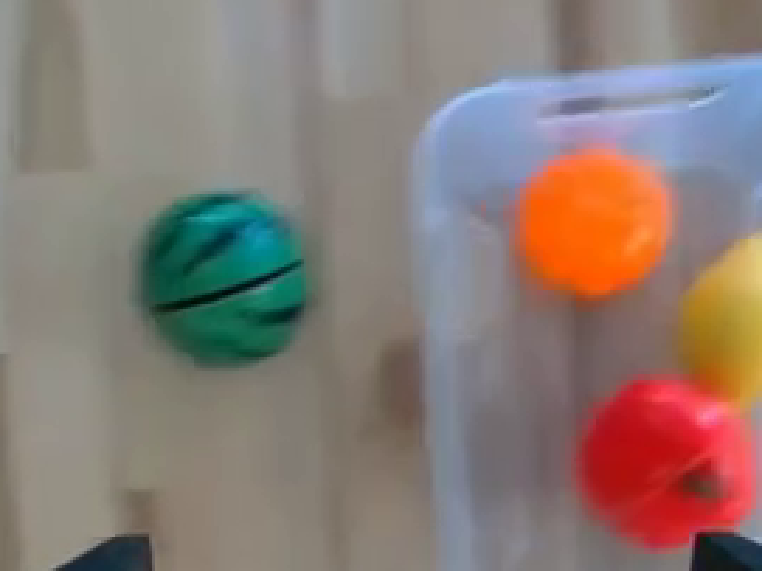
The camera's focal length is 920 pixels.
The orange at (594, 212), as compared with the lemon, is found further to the left in the image.
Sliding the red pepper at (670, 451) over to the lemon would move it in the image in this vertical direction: up.
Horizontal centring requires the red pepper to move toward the left.
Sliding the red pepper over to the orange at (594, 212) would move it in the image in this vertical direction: up.
